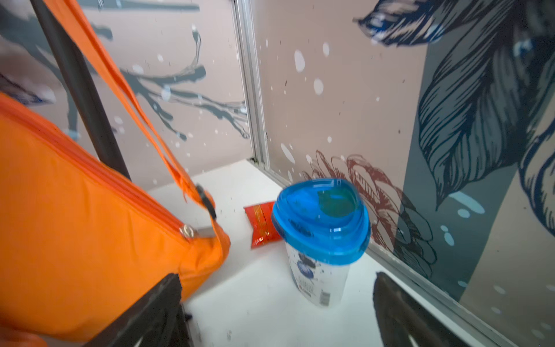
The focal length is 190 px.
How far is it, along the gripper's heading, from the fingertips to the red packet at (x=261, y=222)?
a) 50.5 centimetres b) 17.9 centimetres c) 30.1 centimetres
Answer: b) 17.9 centimetres
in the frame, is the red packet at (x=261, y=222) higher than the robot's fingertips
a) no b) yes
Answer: b) yes
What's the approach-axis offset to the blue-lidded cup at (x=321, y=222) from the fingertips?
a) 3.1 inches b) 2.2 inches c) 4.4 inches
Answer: a) 3.1 inches
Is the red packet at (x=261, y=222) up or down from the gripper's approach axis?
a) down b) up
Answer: a) down
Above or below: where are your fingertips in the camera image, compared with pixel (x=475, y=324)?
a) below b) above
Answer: b) above
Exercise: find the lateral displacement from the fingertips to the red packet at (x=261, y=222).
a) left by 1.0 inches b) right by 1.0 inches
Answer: a) left by 1.0 inches
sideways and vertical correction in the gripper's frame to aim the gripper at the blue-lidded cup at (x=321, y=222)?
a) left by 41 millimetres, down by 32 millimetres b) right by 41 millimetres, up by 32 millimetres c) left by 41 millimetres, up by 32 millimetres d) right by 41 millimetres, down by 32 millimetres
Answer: d) right by 41 millimetres, down by 32 millimetres
